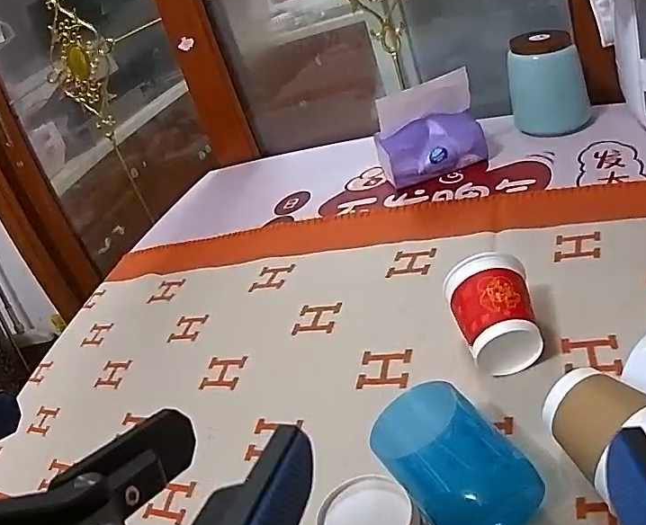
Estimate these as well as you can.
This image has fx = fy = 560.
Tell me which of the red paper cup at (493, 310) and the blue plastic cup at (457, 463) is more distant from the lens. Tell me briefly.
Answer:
The red paper cup, it's more distant.
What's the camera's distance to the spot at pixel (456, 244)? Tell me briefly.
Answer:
The depth is 56.8 cm.
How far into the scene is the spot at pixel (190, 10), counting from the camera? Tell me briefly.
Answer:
It's roughly 88.8 cm from the lens.
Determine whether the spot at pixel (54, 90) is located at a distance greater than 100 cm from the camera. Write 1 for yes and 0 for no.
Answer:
1
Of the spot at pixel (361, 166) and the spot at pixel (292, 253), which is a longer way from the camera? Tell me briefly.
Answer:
The spot at pixel (361, 166), I'd say.
